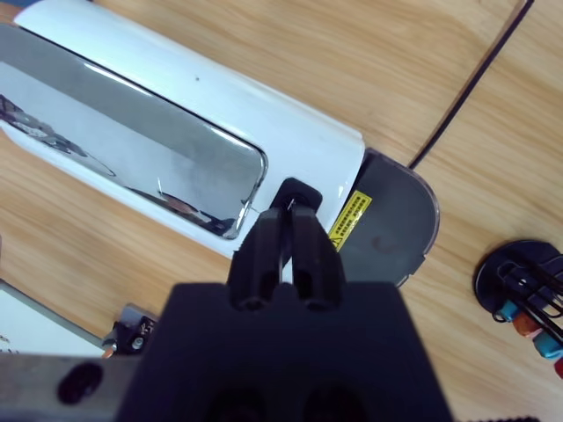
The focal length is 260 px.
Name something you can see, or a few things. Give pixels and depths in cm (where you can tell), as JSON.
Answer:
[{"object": "machine", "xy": [220, 97], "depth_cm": 12.3}, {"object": "grey water tank", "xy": [386, 220]}, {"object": "black wire capsule holder", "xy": [519, 277]}]

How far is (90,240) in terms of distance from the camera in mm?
411

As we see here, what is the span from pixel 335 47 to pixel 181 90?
23.7 centimetres

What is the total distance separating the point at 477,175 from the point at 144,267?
478 mm

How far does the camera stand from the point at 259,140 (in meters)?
0.120

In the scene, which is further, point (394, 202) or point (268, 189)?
point (394, 202)

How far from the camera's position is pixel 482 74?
275mm

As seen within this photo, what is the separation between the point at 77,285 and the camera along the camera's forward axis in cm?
44.0

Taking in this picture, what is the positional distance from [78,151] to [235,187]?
0.085m

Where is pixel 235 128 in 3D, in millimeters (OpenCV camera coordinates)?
(-24, -43, 120)

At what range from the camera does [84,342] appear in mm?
472

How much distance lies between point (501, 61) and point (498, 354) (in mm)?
383

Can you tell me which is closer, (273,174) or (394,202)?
(273,174)

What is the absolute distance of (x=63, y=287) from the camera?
1.463ft

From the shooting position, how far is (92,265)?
0.424m

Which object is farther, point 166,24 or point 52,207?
point 52,207

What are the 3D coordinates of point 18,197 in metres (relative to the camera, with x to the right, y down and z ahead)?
(-0.433, -0.041, 0.407)

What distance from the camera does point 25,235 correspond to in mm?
427
